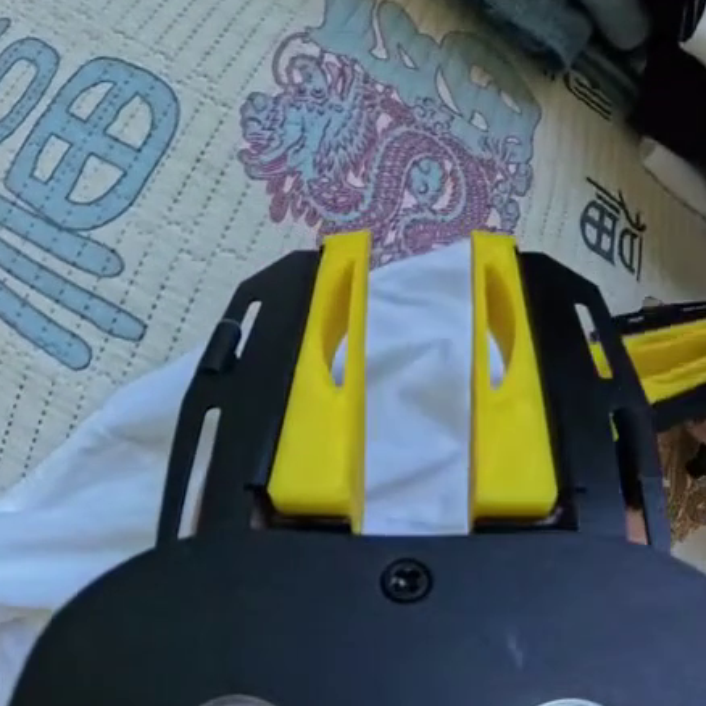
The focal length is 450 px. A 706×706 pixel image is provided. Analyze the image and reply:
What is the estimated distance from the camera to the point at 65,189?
17.4 centimetres

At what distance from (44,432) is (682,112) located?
1.352 feet

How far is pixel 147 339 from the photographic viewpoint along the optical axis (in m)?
0.187

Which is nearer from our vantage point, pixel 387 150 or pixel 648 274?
pixel 387 150

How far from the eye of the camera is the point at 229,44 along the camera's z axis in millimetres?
192

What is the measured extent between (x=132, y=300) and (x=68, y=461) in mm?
72

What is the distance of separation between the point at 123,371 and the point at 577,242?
25.8 centimetres

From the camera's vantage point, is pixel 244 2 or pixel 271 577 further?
pixel 244 2

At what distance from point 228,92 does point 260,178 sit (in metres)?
0.048

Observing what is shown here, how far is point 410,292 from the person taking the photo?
0.210 metres

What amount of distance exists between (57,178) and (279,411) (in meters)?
0.173

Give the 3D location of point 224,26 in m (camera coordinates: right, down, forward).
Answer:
(-0.074, -0.163, 0.191)

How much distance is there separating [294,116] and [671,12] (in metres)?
0.270

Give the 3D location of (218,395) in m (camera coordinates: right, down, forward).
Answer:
(-0.025, 0.009, 0.085)

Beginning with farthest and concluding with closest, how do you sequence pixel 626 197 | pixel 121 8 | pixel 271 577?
pixel 626 197
pixel 121 8
pixel 271 577

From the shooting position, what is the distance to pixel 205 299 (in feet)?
0.632

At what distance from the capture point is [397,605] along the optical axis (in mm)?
53

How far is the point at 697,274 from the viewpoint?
0.295 metres

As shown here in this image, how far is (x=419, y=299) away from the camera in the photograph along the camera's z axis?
210mm

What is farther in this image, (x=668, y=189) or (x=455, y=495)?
(x=668, y=189)

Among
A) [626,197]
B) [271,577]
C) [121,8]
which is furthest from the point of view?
[626,197]

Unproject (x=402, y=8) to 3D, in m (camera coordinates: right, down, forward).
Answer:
(0.025, -0.207, 0.220)

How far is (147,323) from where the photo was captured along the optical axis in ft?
0.612
